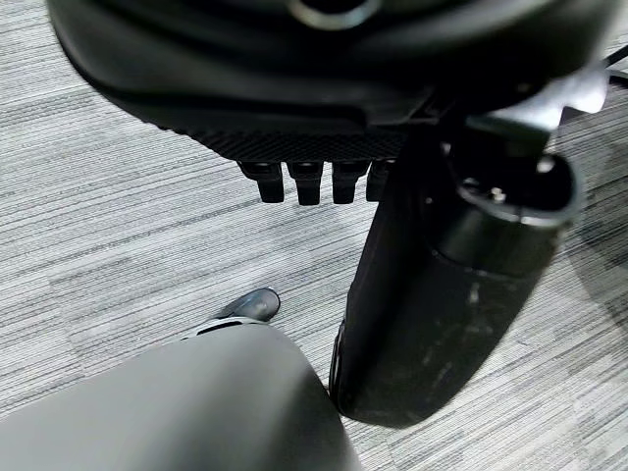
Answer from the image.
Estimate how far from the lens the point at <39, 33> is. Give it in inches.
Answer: 21.1in
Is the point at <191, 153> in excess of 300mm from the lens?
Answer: yes
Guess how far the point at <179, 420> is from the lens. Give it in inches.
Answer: 3.0in
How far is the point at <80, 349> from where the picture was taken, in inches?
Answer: 20.5in
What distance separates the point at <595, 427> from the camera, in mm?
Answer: 739mm
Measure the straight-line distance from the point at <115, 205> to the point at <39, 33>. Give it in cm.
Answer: 35.5cm
